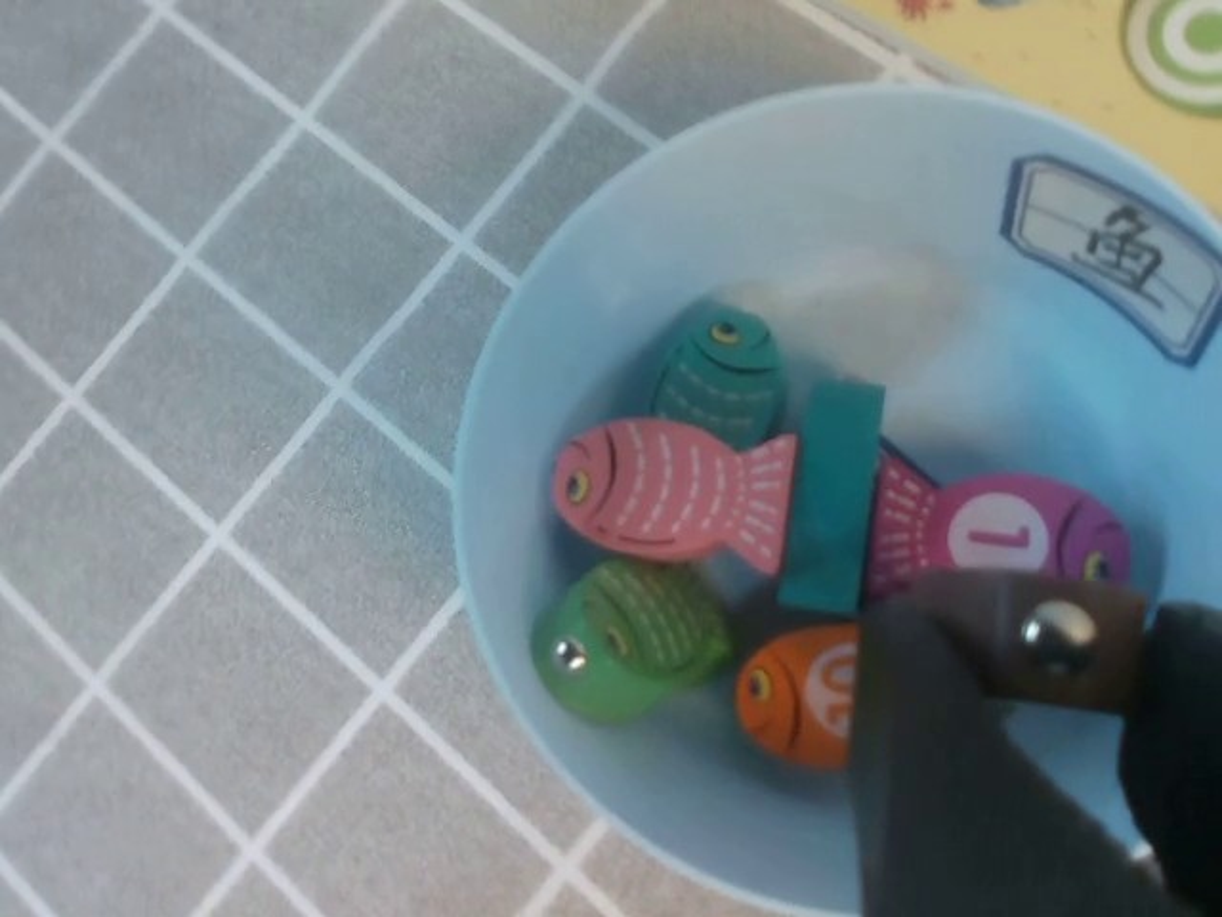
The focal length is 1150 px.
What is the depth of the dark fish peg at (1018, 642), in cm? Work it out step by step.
Actual size ~ 1.3 cm
Edges: (1011, 697), (1027, 574)
Size in the image = sqrt((1027 - 1011)**2 + (697 - 574)**2) = 124 px
Depth = focal length * actual size / size in the image = 1150 * 1.3 / 124 = 12.1 cm
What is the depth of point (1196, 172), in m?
0.203
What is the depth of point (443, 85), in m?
0.245
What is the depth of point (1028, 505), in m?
0.185
